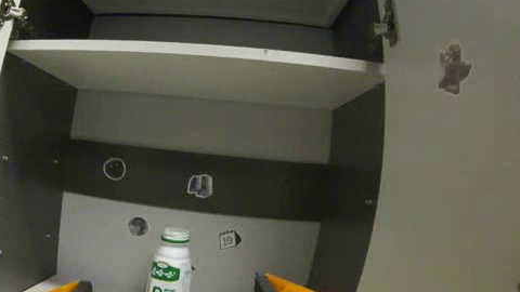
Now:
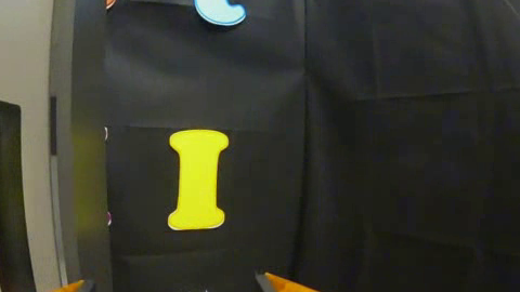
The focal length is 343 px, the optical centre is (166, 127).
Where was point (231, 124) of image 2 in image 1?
hidden
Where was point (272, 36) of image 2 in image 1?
hidden
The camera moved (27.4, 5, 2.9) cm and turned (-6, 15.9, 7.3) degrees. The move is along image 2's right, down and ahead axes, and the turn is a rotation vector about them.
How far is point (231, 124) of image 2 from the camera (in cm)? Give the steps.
Same point in image 1: hidden, so can't triangulate
Depth ≈ 101.1 cm
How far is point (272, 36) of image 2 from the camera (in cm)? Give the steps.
Same point in image 1: hidden, so can't triangulate
Depth ≈ 105.7 cm
